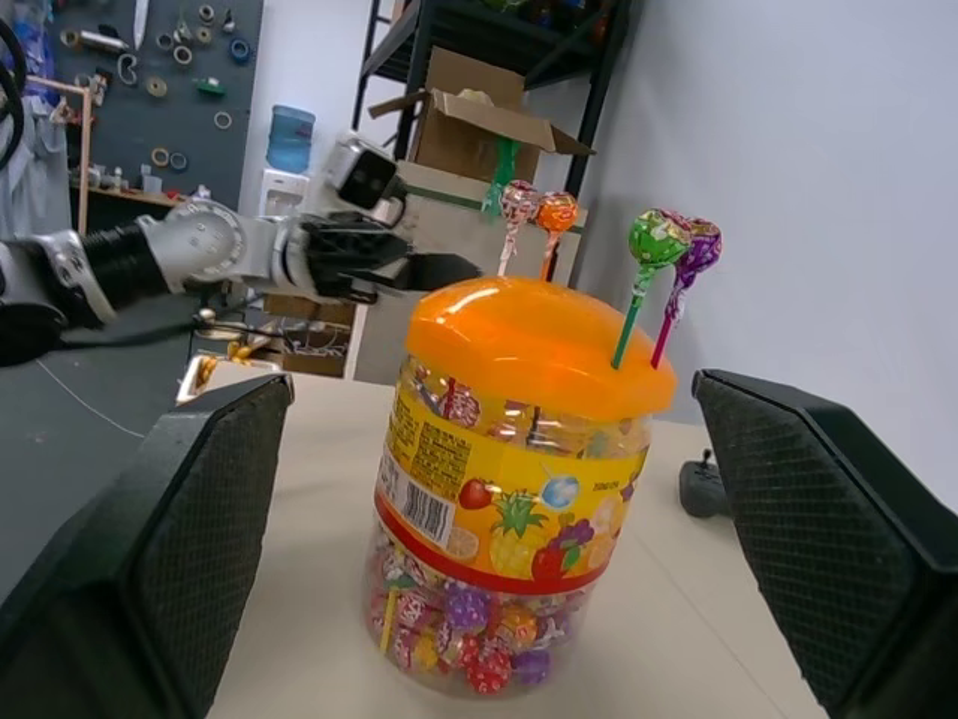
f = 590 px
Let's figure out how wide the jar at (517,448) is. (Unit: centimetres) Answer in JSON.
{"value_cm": 13.8}

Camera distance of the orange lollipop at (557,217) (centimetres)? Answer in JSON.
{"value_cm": 38.8}

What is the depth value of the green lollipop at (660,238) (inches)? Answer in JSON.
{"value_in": 10.7}

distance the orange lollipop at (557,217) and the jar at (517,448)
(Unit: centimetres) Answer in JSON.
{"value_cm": 17.4}

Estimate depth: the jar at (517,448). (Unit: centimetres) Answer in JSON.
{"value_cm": 28.5}

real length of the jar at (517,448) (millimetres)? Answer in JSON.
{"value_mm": 237}

